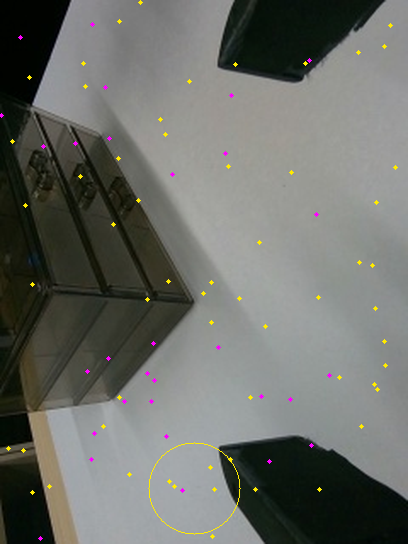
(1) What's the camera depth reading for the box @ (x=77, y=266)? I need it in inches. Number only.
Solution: 8.6
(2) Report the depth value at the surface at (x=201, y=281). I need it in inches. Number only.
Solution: 10.4
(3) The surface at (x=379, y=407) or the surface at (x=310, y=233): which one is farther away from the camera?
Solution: surface at (x=310, y=233)
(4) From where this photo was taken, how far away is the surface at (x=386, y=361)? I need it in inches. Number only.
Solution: 6.8
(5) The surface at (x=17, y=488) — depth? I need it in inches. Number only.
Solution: 66.4
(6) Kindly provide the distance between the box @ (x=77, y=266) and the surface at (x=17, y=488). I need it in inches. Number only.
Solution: 77.5
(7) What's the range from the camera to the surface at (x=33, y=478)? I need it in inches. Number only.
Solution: 66.1
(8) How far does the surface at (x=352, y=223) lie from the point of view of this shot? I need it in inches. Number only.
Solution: 7.6
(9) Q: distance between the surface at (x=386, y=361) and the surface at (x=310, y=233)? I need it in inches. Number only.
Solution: 3.1
